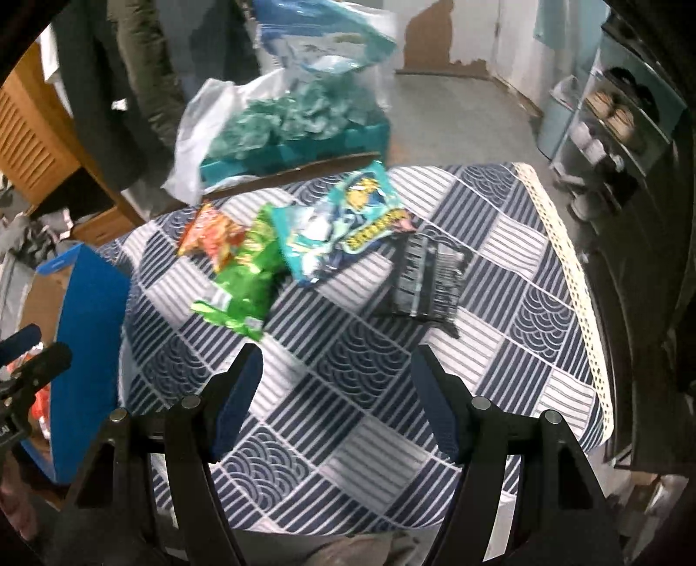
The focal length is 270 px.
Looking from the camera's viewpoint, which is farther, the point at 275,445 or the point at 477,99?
the point at 477,99

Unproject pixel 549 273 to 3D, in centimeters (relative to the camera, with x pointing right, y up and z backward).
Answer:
(25.0, 1.0, -24.3)

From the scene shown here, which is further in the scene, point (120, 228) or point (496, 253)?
point (120, 228)

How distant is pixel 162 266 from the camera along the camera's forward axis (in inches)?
12.00

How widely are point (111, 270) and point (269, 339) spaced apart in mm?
256

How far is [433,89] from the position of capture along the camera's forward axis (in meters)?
1.062

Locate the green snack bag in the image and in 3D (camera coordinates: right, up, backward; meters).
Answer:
(244, 279), at (-0.088, 0.003, -0.246)

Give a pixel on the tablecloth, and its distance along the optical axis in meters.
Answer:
(348,414), 0.231 meters

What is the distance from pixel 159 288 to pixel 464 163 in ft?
3.192

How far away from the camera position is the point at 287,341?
271mm

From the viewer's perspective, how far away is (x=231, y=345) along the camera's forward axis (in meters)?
0.270

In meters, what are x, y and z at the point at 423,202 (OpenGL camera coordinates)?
(0.106, 0.098, -0.308)

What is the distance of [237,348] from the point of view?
0.882 ft

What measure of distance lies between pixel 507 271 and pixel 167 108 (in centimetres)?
59.8

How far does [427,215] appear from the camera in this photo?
0.306 m

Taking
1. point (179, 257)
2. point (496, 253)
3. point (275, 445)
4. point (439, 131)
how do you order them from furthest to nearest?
point (439, 131), point (179, 257), point (496, 253), point (275, 445)

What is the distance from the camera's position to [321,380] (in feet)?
0.824

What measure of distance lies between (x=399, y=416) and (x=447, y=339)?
9.0cm

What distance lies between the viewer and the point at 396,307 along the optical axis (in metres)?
0.243
